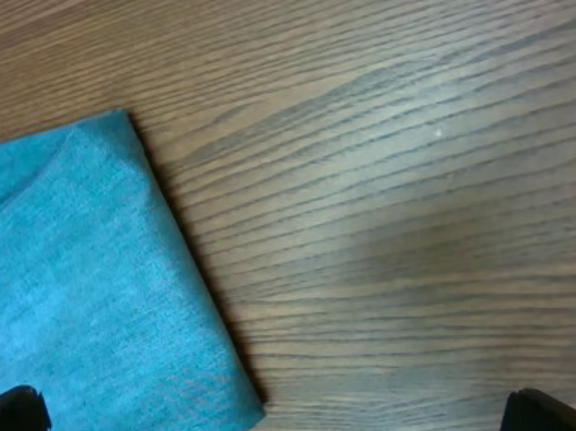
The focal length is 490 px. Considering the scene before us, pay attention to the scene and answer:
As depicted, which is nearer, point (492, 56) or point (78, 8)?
point (492, 56)

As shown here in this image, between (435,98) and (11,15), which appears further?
(11,15)

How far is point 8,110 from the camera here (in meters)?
0.346

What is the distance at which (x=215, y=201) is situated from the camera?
0.309 metres

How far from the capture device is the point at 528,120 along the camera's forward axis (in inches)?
10.22

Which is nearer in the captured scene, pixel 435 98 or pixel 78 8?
pixel 435 98

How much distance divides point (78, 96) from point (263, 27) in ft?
0.447

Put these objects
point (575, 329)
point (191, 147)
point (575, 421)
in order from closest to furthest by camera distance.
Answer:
point (575, 421) < point (575, 329) < point (191, 147)

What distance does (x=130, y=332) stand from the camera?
30.6 centimetres

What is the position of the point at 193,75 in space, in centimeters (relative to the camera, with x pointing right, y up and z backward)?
(-5.9, 8.7, -30.7)

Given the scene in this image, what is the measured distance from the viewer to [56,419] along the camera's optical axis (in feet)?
1.107

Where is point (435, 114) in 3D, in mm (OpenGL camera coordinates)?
(80, 55, -271)

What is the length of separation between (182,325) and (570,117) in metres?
0.244

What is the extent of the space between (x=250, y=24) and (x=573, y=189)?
0.202 m

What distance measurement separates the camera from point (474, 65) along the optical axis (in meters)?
0.264

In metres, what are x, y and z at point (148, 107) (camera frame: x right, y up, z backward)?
(-0.091, 0.070, -0.316)

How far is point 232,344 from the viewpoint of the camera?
0.997ft

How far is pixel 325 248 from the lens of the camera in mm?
293

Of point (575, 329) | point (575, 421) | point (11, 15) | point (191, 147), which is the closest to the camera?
point (575, 421)

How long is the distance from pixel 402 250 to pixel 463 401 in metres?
0.095

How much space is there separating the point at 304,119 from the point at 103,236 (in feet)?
0.477

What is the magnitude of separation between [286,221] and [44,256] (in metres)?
0.164

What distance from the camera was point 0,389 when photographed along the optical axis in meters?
0.355
